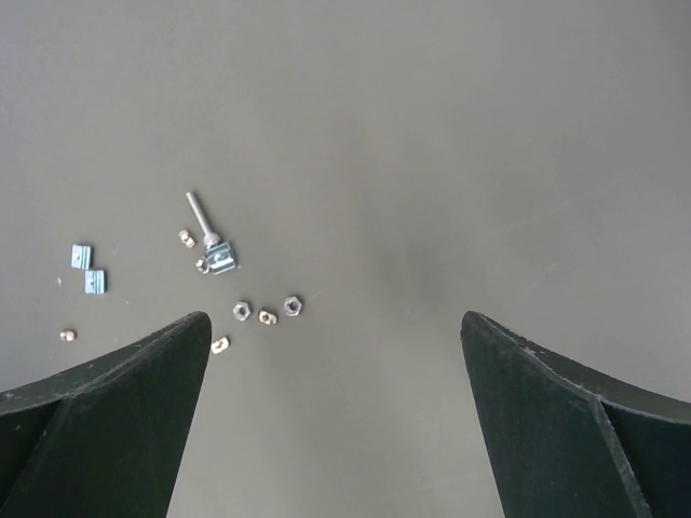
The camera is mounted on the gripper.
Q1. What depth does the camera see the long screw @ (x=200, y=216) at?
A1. Its depth is about 327 mm.

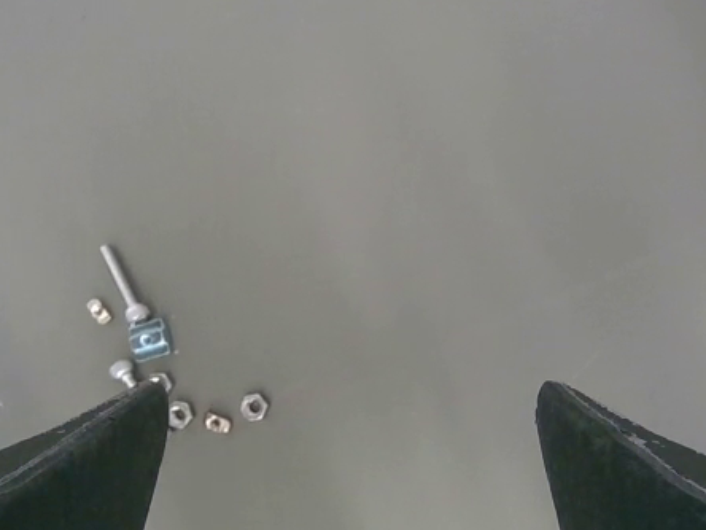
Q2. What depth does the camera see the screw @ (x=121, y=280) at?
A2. Its depth is about 343 mm.

